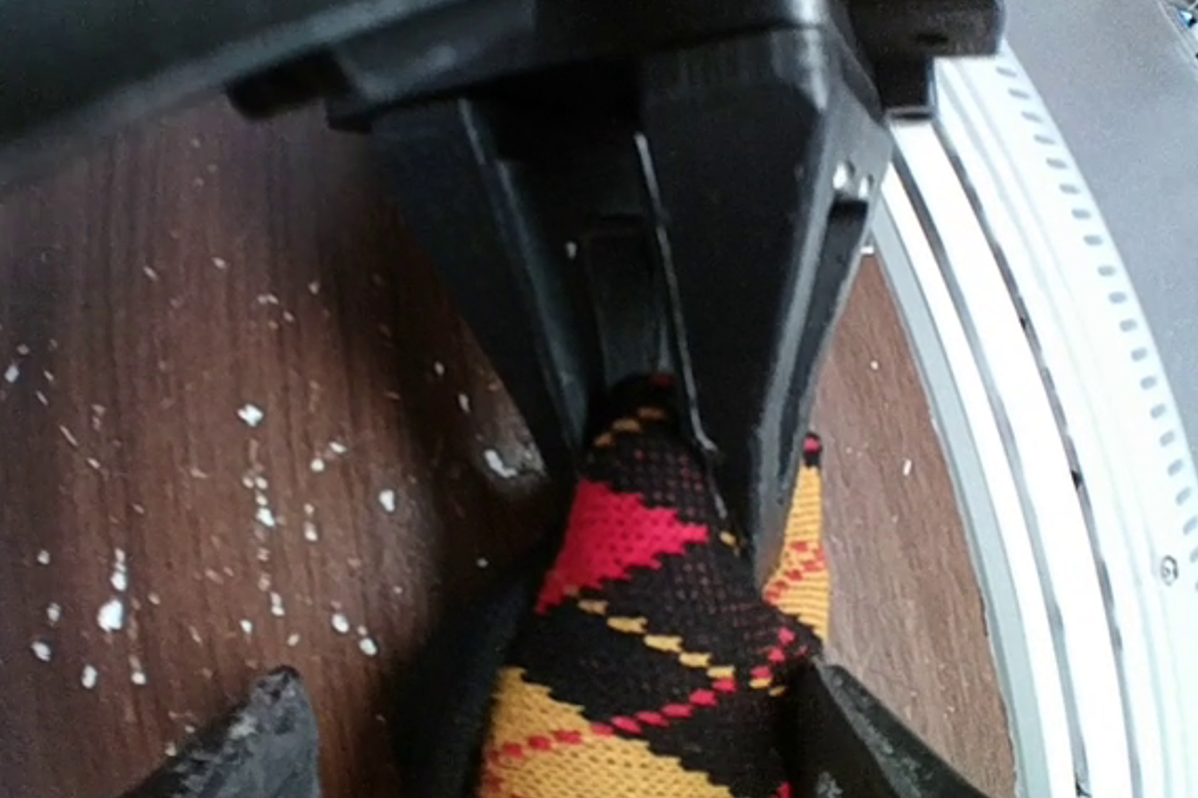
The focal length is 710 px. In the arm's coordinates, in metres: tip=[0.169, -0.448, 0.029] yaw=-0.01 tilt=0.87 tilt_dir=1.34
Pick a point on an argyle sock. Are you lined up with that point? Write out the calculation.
Argyle sock: pixel (650, 663)
Going straight down, the gripper lands at: (557, 708)
Error right in the picture ≈ 0.007 m
Error up in the picture ≈ 0.007 m
Picture right, in the arm's axes = (cos(yaw), sin(yaw)) = (cos(-0.01), sin(-0.01)) = (1.000, -0.010)
Picture up, in the arm's axes = (-sin(yaw), cos(yaw)) = (0.010, 1.000)
Move = error right × picture right + error up × picture up = 0.007 × (1.000, -0.010) + 0.007 × (0.010, 1.000) = (0.007, 0.007) m
Goal = tip + move = (0.169, -0.448) + (0.007, 0.007) = (0.176, -0.441) m
Length of the move = √(0.007² + 0.007²) = 0.010 m
Lined up (within 0.02 m)? 0.010 < 0.02, so yes
